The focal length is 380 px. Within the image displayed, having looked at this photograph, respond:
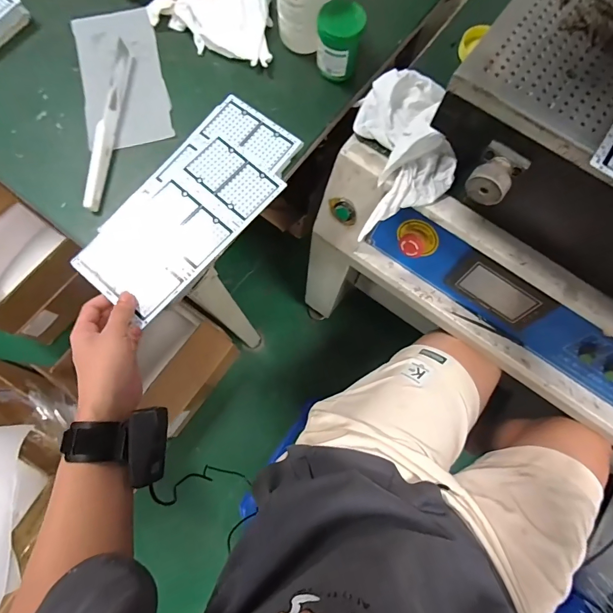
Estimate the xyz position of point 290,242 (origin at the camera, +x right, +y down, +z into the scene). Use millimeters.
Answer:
(-48, -191, 1132)

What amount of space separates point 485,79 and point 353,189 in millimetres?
242

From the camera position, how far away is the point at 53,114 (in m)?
0.523

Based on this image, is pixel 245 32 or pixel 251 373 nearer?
pixel 245 32

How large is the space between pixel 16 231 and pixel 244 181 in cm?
103.5

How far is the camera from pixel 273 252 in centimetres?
114.6

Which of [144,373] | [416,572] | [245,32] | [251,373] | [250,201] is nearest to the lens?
[416,572]

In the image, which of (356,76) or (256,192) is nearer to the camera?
(256,192)

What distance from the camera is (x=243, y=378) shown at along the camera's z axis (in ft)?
3.739

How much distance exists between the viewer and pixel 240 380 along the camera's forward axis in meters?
1.138

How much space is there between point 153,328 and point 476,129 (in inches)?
34.83

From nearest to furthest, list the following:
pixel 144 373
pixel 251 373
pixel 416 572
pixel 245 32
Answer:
pixel 416 572
pixel 245 32
pixel 144 373
pixel 251 373

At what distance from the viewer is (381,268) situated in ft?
2.029

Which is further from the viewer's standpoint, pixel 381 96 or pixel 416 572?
pixel 381 96

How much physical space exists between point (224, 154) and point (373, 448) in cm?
43.3

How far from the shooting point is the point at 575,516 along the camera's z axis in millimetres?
517

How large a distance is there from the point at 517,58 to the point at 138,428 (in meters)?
0.473

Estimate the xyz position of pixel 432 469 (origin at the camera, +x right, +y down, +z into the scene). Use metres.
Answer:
(0.174, 0.224, 0.519)

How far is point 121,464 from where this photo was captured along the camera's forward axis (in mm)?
359

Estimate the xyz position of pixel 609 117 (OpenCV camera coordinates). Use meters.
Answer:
(0.248, -0.155, 0.307)

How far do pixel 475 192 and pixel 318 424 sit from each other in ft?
1.281

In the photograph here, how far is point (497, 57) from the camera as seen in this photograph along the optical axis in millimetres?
323

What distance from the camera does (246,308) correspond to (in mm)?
1161
